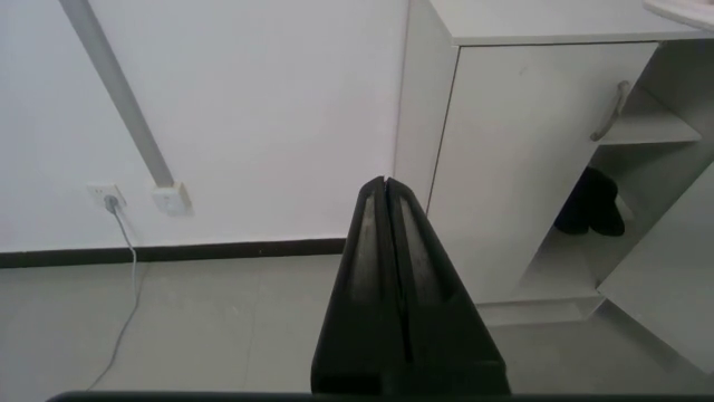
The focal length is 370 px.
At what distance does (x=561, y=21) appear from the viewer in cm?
42.5

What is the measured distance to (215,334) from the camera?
96.2 centimetres

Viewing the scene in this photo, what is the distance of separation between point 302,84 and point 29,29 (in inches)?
18.92

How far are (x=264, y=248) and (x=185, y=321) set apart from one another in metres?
0.28

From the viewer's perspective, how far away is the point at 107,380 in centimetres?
89.1

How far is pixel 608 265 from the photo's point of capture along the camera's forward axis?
85.8 centimetres

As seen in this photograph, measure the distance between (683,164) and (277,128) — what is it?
0.80m

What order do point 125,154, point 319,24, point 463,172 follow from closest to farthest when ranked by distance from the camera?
point 463,172, point 319,24, point 125,154

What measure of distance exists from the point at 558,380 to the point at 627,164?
1.767 feet

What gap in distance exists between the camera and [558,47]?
418 mm

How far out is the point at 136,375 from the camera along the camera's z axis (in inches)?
35.31

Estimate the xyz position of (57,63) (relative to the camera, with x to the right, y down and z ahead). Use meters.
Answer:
(-0.559, -0.264, 0.684)

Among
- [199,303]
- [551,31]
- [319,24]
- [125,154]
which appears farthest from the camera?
[199,303]

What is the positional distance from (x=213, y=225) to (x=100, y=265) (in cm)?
41.2

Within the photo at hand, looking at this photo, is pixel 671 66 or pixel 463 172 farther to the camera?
pixel 671 66

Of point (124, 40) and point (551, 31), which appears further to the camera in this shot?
point (124, 40)

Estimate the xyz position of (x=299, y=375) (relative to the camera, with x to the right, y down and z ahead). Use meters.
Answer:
(-0.137, 0.419, 0.892)

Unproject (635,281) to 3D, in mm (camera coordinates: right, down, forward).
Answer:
(616, 171, 798)

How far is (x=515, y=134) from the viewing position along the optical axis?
0.51 m

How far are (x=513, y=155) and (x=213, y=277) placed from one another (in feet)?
2.91

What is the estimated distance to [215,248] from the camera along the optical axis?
1.07 metres

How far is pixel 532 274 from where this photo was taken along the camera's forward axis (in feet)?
3.04

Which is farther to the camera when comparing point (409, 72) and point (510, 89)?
point (409, 72)
